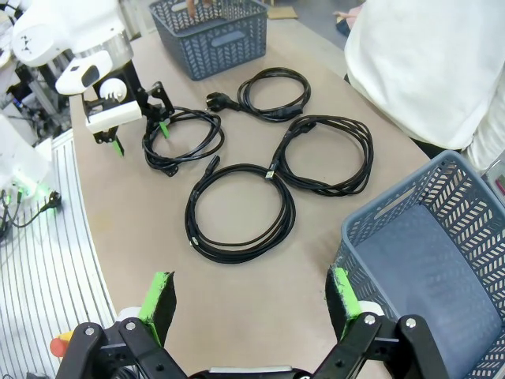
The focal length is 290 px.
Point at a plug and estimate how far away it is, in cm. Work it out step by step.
Position in the image: (218, 102)
Opposite edges: (206, 102), (235, 102)
Span in pixels = 235 - 206 = 29 px
Real span ≈ 5.8 cm
Distance from the camera = focal length × real span / span in pixels = 290 × 5.8 / 29 = 58.0 cm
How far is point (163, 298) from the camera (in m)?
0.118
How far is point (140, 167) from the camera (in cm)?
50.1
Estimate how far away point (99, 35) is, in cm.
30.2
